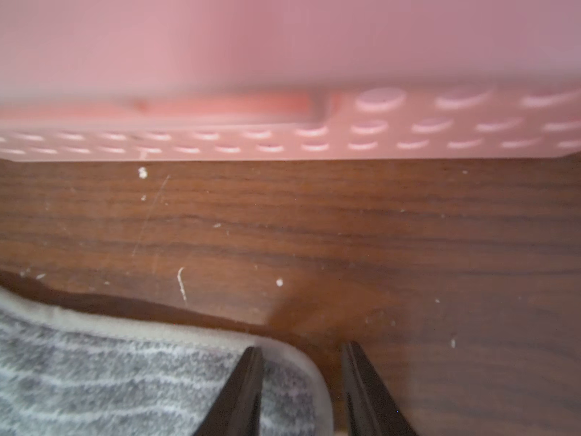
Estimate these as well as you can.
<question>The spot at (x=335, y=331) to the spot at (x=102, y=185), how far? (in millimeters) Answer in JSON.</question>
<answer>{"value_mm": 126}</answer>
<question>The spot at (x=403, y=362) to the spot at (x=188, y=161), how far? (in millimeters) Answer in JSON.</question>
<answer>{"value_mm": 120}</answer>
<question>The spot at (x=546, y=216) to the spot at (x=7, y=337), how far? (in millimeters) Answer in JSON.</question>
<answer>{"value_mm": 233}</answer>
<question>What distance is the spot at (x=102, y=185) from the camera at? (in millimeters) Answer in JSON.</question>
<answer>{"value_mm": 117}</answer>
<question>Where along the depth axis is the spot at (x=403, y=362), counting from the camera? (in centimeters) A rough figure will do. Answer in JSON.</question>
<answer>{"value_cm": 10}</answer>
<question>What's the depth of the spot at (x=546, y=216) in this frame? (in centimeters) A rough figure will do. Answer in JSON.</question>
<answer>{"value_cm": 9}</answer>
